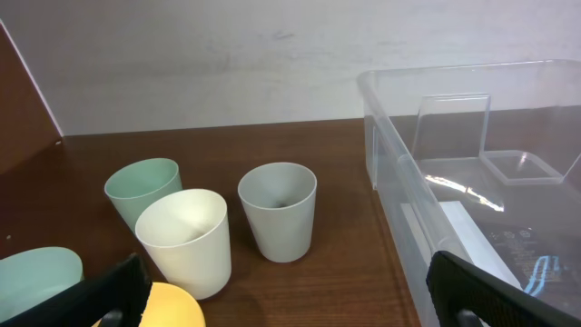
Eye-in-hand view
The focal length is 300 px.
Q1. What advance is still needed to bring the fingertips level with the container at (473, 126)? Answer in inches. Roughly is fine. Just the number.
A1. 13

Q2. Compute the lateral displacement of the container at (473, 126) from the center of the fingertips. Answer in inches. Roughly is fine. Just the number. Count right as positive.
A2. 10

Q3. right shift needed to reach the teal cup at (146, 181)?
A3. no

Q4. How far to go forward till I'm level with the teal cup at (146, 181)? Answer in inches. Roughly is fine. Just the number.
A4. 9

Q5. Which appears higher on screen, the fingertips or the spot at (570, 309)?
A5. the fingertips

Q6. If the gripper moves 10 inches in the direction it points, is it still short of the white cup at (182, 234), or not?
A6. no

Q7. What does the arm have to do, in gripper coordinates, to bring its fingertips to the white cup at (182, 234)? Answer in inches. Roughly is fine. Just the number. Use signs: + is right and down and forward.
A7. -4, 5, 7

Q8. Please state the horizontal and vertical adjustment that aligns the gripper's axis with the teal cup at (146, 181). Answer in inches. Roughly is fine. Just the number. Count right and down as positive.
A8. -7, 4

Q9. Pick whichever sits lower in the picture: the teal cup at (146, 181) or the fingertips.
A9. the fingertips

